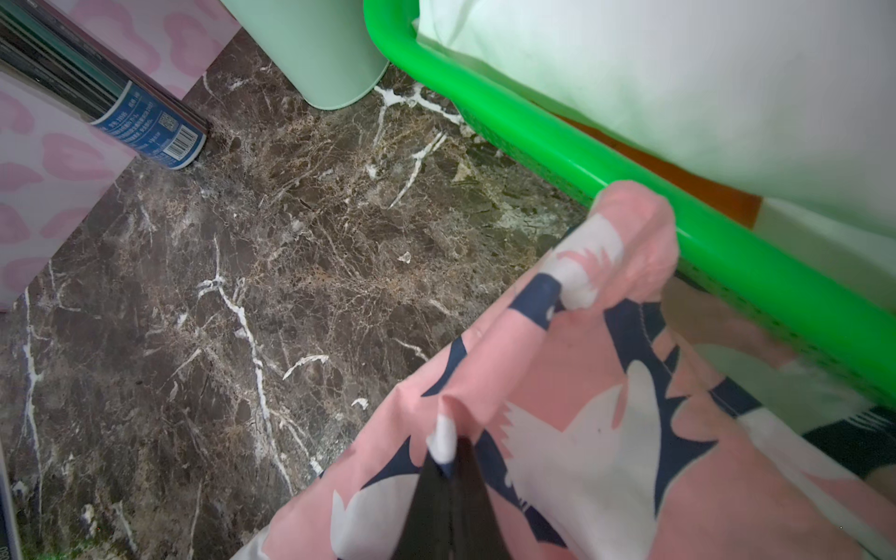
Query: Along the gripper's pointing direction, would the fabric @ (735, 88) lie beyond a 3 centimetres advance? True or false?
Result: true
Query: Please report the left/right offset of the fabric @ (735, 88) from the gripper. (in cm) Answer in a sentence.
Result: The lateral shift required before the jaws line up with the fabric @ (735, 88) is 8.8 centimetres to the right.
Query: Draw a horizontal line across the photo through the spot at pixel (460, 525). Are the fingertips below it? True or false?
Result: False.
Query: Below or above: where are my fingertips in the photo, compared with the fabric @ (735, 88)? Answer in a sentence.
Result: The fingertips appear below the fabric @ (735, 88) in the photo.
